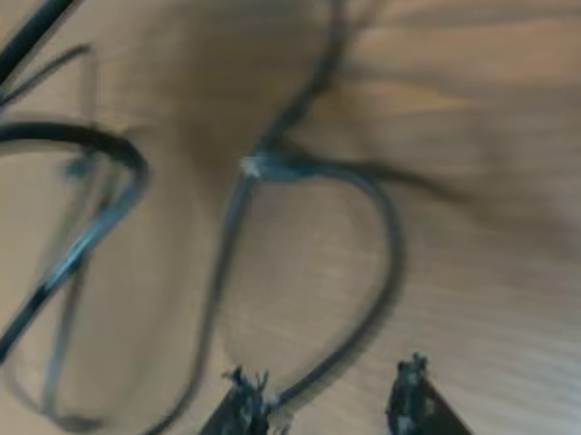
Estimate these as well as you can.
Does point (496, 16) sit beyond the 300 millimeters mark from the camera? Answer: Nope
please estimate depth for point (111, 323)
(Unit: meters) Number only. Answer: 0.416
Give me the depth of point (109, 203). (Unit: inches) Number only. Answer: 16.9
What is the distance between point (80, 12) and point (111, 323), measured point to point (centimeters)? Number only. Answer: 25.7
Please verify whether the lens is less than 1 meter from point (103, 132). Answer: Yep
